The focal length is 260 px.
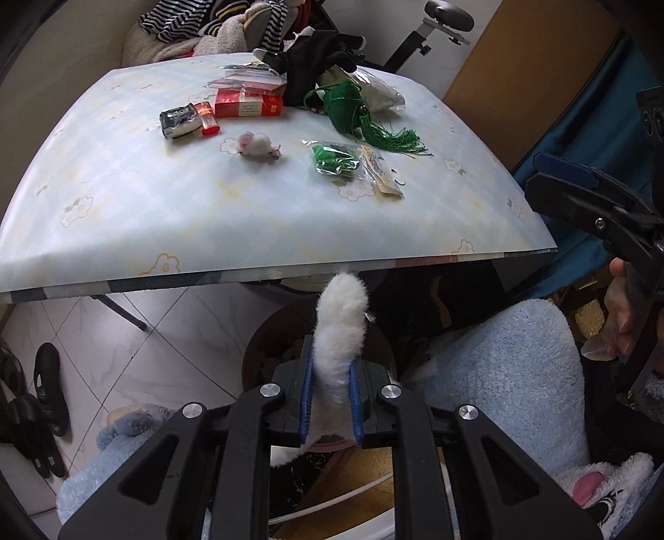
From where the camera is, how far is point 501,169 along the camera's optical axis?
403 millimetres

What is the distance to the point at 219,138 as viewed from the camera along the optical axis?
0.788 ft

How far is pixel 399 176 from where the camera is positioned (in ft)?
0.918

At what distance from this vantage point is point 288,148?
25.6cm

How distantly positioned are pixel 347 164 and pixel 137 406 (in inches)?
28.42

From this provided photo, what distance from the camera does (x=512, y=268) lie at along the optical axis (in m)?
0.491

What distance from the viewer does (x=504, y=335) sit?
30.3 cm

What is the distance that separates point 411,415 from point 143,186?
0.906ft

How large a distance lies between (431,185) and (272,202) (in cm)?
20.0

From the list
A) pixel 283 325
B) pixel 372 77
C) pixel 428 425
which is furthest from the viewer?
pixel 283 325

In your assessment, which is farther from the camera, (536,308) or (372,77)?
(372,77)

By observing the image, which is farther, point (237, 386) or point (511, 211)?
point (237, 386)

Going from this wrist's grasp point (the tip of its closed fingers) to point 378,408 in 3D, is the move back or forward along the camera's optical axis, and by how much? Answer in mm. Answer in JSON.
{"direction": "back", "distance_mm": 55}

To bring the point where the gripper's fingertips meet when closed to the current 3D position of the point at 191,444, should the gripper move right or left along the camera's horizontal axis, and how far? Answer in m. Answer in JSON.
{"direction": "left", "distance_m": 0.038}

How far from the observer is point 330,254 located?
21.8cm

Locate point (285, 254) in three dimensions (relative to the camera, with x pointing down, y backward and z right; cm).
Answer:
(-1.8, -20.6, -3.7)

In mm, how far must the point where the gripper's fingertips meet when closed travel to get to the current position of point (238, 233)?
123

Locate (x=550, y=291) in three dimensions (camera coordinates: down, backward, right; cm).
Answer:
(2.5, -30.9, 36.8)

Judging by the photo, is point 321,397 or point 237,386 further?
point 237,386

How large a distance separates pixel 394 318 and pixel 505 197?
49.7 centimetres

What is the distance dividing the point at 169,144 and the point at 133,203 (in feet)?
0.301

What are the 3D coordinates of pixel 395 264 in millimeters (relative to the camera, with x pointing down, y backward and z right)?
(-11, -240, 62)

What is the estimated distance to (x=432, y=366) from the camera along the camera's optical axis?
47.2 cm

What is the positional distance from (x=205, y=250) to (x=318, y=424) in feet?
0.503

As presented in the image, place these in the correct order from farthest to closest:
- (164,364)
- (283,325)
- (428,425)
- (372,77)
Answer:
(164,364), (283,325), (372,77), (428,425)

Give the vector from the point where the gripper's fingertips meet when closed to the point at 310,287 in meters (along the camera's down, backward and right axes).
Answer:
(-0.012, -0.382, -0.040)

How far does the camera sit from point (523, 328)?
0.920 feet
